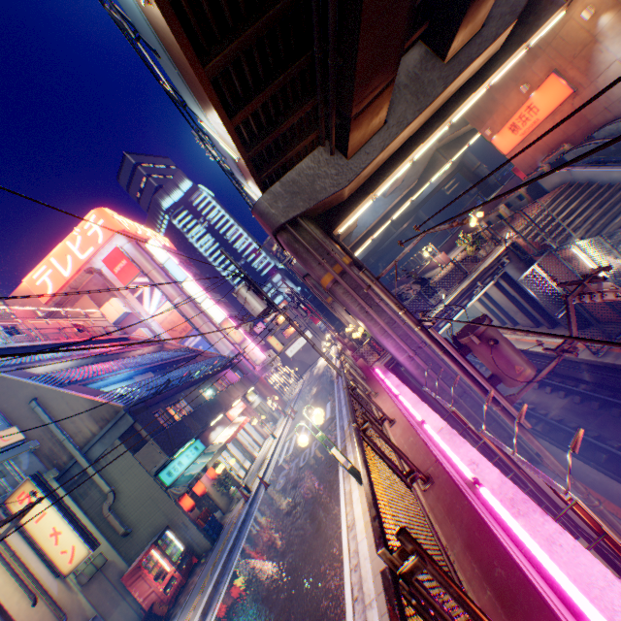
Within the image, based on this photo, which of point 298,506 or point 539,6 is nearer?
point 298,506

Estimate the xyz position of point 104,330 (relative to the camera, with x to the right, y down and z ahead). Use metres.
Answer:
(-20.42, 1.97, 30.75)

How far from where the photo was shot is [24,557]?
402 inches

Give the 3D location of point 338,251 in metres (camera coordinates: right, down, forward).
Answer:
(1.17, -2.48, 13.13)

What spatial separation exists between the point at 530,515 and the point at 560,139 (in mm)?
24254

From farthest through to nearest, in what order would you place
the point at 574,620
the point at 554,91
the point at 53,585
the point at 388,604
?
the point at 554,91 > the point at 53,585 > the point at 574,620 > the point at 388,604

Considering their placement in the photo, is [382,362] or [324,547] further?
[382,362]

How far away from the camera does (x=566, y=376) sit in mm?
16781

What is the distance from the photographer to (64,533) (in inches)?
411

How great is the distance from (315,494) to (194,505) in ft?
26.0

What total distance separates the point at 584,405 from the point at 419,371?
836 cm

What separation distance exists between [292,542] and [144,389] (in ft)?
41.0

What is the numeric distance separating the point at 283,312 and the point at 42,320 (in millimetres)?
22670

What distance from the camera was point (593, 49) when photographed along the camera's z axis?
49.1ft

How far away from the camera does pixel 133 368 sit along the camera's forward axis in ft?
68.9

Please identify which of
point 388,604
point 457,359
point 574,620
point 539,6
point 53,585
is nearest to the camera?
point 388,604

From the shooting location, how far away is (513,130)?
69.6 feet

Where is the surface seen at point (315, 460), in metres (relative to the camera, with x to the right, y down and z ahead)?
(0.22, 6.31, 13.07)

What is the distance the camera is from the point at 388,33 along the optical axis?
7.98m

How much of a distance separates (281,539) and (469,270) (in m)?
15.6

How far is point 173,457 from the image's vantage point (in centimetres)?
1517

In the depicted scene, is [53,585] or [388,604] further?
[53,585]

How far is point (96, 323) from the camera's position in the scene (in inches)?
1205
